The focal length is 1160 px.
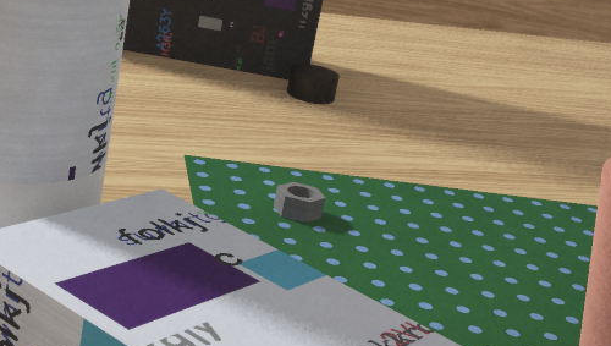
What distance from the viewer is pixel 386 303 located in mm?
452

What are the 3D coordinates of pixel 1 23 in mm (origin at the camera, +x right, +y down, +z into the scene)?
(-96, -47, 370)

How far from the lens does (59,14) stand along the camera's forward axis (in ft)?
1.228

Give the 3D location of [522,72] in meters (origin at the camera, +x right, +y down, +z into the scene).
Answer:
(0.159, -0.073, 0.853)

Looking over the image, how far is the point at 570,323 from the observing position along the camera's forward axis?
468 mm

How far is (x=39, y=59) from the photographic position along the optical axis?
0.377m

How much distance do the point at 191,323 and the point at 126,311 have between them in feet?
0.061

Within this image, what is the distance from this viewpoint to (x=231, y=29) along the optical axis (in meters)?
0.701

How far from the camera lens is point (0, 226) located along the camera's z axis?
396 mm

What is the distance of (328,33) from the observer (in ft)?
2.775

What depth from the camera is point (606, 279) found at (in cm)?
38.9
